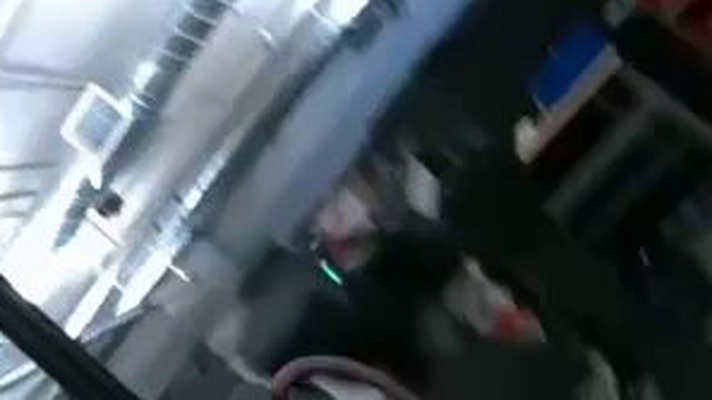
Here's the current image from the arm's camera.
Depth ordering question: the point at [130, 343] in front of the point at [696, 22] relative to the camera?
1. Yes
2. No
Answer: 2.
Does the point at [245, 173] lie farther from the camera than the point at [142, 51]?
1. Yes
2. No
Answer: 1.
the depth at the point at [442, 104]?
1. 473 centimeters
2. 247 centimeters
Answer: 1.
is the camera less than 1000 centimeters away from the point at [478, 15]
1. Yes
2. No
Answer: 1.
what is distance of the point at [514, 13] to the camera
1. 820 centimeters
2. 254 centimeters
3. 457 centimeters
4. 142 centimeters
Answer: 3.
